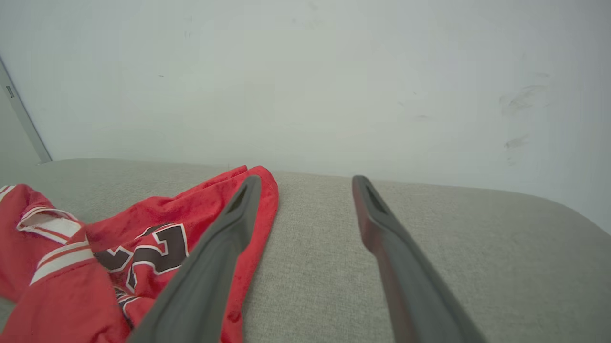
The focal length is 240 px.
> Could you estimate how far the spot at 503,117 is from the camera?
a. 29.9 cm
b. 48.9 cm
b.
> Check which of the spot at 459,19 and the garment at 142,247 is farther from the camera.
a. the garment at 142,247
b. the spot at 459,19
b.
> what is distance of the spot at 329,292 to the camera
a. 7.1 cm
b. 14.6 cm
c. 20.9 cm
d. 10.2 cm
c.
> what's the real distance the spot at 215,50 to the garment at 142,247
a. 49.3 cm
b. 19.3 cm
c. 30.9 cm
a.
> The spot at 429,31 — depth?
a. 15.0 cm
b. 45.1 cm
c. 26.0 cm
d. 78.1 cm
b.
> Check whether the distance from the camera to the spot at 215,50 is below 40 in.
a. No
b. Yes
b.
